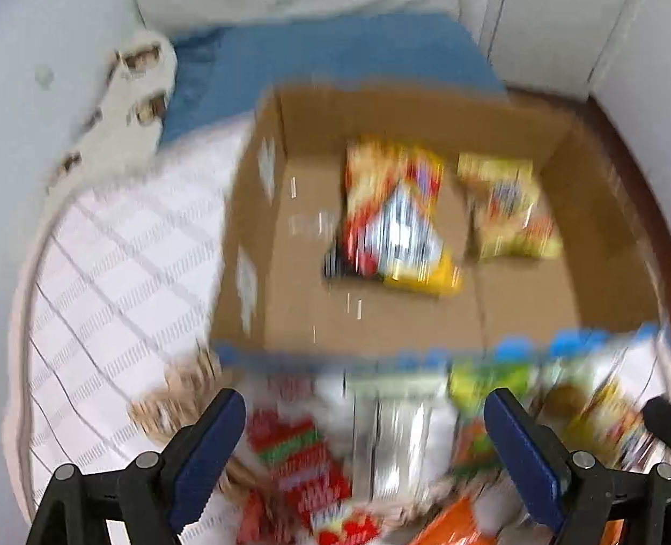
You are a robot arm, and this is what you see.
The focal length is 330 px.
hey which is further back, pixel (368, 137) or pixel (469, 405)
pixel (368, 137)
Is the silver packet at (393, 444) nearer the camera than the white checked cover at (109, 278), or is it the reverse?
the silver packet
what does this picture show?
A wrist-camera view of a gripper over assorted packets, with an open cardboard box on a bed behind them.
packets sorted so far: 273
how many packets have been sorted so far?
273 packets
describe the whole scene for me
An open cardboard box holding a couple of colourful snack packets sits on a white bed cover with a dark line pattern. More packets in red, green, orange and clear wrap lie in front of it, with dark gripper fingers at the bottom edge. A blue cushion or folded fabric and a cream strip with animal faces are at the back.
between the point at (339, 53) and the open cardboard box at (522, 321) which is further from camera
the point at (339, 53)
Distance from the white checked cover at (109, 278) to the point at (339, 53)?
1068 mm
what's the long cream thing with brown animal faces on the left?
It looks like a padded bolster or bumper with a bear print.
